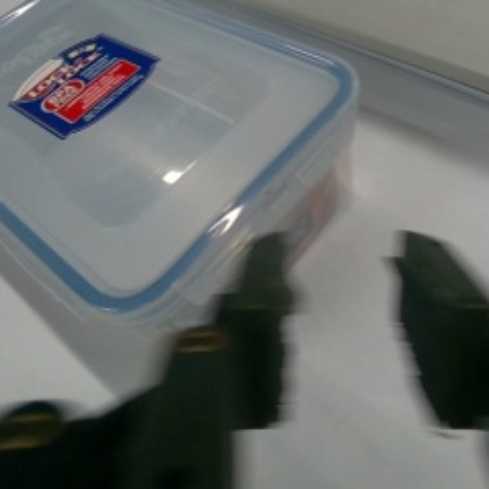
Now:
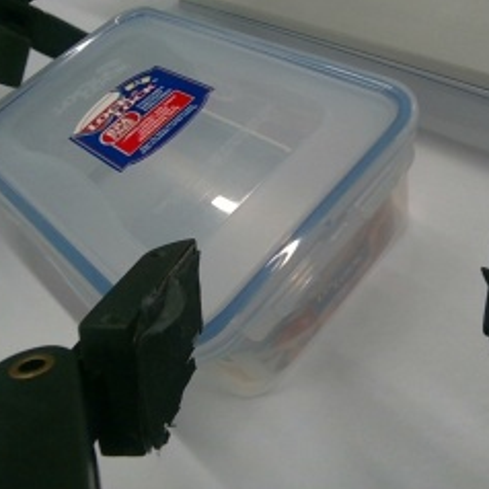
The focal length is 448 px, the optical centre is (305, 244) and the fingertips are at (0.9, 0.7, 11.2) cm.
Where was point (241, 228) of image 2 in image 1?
[184, 196]
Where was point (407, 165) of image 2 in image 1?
[348, 139]
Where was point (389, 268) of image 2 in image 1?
[333, 239]
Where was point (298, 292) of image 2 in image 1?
[240, 258]
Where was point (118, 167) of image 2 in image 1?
[60, 134]
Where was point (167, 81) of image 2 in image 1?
[112, 49]
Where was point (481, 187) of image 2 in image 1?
[422, 166]
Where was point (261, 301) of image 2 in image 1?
[203, 265]
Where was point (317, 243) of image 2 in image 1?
[258, 211]
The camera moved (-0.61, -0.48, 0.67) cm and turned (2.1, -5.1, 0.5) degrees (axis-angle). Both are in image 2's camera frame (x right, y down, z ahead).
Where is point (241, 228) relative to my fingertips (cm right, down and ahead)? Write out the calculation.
Same point in image 1: (184, 196)
Lens distortion: small
With the camera's turn undone = (184, 196) rotated by (-2.1, 5.1, -0.5) degrees = (226, 214)
Parallax in x = 226 - 241 = -15 px
Pixels from centre = 226 - 305 = -79 px
Depth = (focal length * move right - pixels from centre * move ahead) / parallax = (448 * (-0.61) - (-79) * 0.67) / (-15) = (-273.28 - (-52.93)) / (-15) = -220.35 / (-15) = 14.7 cm
Right of the camera = (x - centre x) * depth / focal length = (241 - 305) * 14.7 / 448 = -2.1 cm
Down from the camera = (y - centre y) * depth / focal length = (228 - 244) * 14.7 / 448 = -0.5 cm
Offset = (right, down, depth) - fingertips = (-2.1, -0.5, 14.7) - (0.9, 0.7, 11.2) = (-3.0, -1.2, 3.5) cm
Is that point where the fingertips would close? no
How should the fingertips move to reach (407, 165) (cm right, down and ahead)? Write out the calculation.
Same point in image 1: (348, 139)
Lens distortion: small
With the camera's turn undone = (348, 139) rotated by (-2.1, 5.1, -0.5) degrees = (387, 154)
Parallax in x = 387 - 407 = -20 px
Pixels from centre = 387 - 305 = 82 px
Depth = (focal length * move right - pixels from centre * move ahead) / parallax = (448 * (-0.61) - 82 * 0.67) / (-20) = (-273.28 - 54.94) / (-20) = -328.22 / (-20) = 16.4 cm
Right of the camera = (x - centre x) * depth / focal length = (407 - 305) * 16.4 / 448 = 3.7 cm
Down from the camera = (y - centre y) * depth / focal length = (165 - 244) * 16.4 / 448 = -2.9 cm
Offset = (right, down, depth) - fingertips = (3.7, -2.9, 16.4) - (0.9, 0.7, 11.2) = (2.8, -3.6, 5.2) cm
Is that point where the fingertips would close? no
